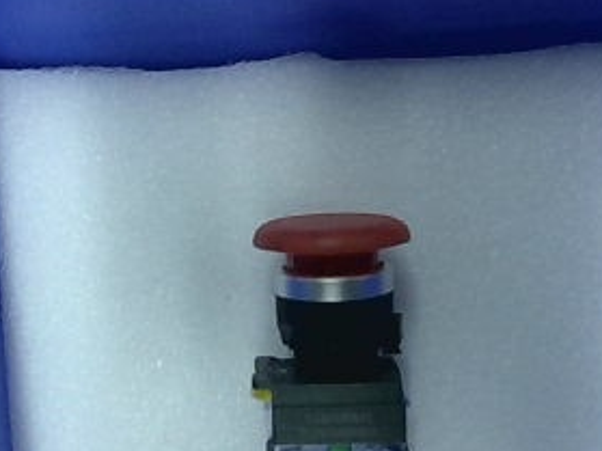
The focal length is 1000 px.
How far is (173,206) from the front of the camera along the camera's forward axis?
265mm

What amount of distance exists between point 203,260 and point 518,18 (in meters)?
0.10

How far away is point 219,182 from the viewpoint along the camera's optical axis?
0.868 ft

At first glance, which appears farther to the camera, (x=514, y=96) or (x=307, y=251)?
(x=514, y=96)

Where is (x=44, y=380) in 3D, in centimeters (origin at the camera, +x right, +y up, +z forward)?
(-6.9, -4.2, 26.8)

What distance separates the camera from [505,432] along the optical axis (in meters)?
0.27

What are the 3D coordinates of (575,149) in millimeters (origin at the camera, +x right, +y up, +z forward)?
(71, 19, 262)

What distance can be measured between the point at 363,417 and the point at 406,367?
35 mm

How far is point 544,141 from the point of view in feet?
0.86

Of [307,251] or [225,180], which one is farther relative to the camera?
[225,180]

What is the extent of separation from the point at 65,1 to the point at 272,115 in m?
0.06

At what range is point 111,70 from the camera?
0.860 ft

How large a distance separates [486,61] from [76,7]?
10.4 centimetres

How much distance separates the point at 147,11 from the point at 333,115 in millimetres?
54

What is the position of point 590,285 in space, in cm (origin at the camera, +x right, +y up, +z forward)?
(7.6, -1.6, 26.4)

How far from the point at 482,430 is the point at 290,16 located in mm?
120

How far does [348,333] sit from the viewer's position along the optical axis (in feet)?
0.77

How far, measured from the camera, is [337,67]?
26.3cm

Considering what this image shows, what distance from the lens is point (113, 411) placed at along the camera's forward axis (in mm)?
268

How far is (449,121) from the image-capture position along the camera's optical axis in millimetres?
263
